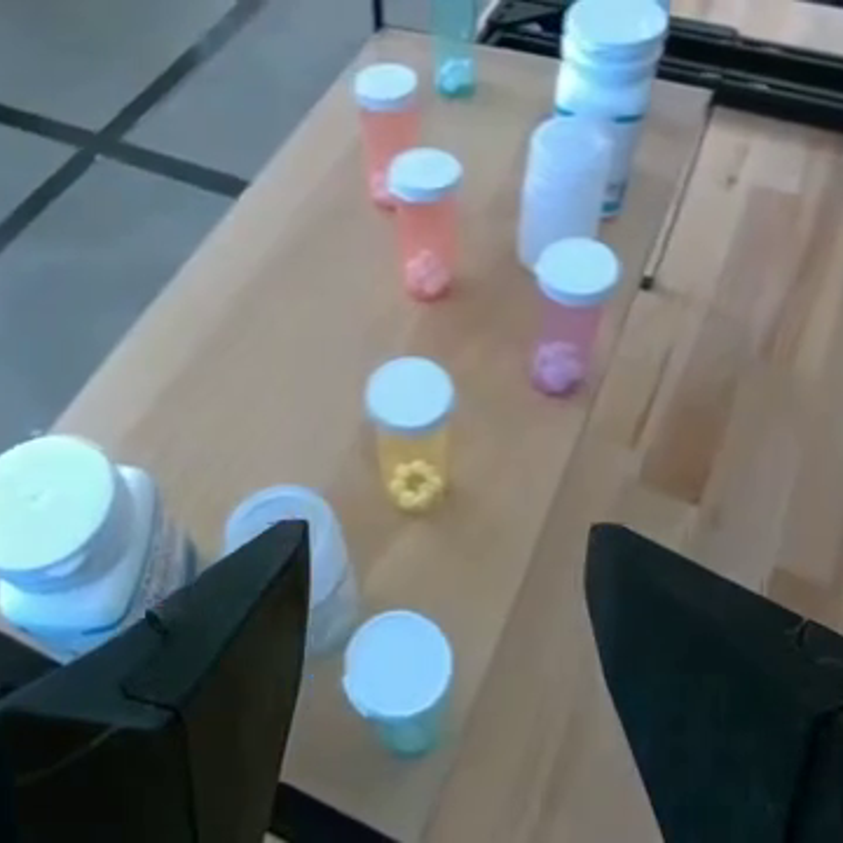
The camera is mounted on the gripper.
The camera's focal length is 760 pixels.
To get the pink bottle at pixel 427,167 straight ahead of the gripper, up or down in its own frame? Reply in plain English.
For pointing at the pink bottle at pixel 427,167, the required vertical shift in the gripper's own frame is up.
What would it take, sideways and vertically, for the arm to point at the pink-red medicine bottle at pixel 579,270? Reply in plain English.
You'd go 5.1 centimeters to the right and 1.9 centimeters up.
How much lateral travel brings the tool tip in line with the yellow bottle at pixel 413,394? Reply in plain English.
That's 0.5 centimeters to the left.
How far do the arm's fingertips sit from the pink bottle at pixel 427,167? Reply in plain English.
That's about 21.4 centimeters.
